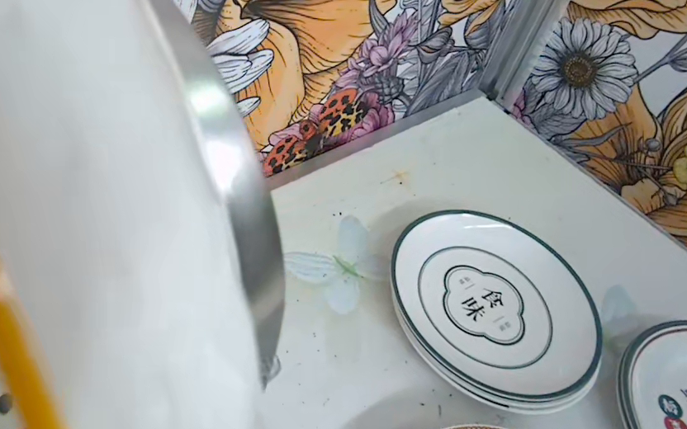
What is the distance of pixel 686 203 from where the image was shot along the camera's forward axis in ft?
2.519

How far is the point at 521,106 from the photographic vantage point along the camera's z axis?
34.15 inches

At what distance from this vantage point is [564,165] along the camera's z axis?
2.475 feet

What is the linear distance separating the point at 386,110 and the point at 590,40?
0.251 meters

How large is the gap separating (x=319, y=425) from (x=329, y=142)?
1.083ft

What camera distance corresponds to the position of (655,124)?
755mm

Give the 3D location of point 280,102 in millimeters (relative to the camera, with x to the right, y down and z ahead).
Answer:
(-70, -110, 579)

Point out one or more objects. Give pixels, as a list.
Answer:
- yellow-edged plate (29, 124)

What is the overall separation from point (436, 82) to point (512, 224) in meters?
0.238

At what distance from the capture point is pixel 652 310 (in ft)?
2.114

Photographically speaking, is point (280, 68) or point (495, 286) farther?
point (495, 286)

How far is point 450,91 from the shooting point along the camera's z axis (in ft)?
2.696

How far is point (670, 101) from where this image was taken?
73.2 centimetres

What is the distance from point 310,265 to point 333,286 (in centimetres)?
3.0

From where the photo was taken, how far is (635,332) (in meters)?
0.621

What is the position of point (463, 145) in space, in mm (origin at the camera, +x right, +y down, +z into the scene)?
(135, -82, 742)
